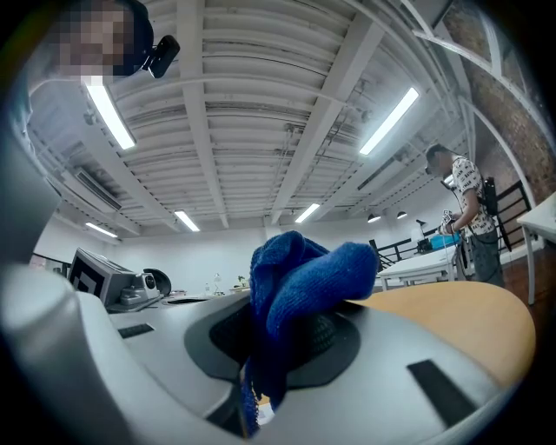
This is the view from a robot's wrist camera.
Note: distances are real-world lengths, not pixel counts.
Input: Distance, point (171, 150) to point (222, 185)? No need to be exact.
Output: Approximately 1.2 meters.
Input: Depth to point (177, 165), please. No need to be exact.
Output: It's about 1.9 meters away.
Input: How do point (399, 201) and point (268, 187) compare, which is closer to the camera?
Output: Point (268, 187) is in front.
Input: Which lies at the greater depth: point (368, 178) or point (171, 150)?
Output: Point (368, 178) is further.
